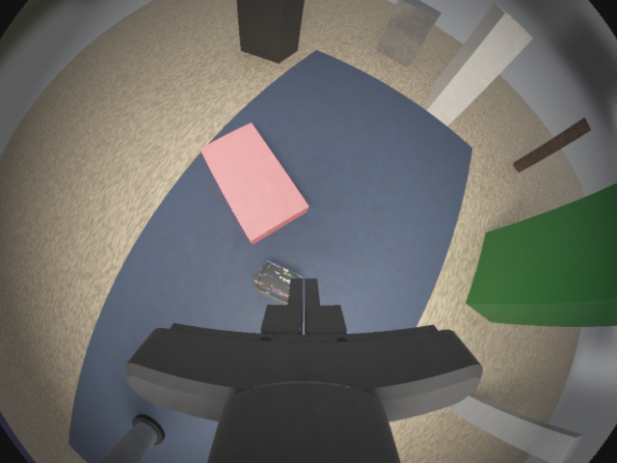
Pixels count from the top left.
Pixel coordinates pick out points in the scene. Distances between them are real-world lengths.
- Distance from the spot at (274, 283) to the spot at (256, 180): 207mm
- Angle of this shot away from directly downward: 15 deg
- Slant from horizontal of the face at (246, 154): 0 deg
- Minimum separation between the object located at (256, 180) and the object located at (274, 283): 44mm
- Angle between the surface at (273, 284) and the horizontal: 0 deg
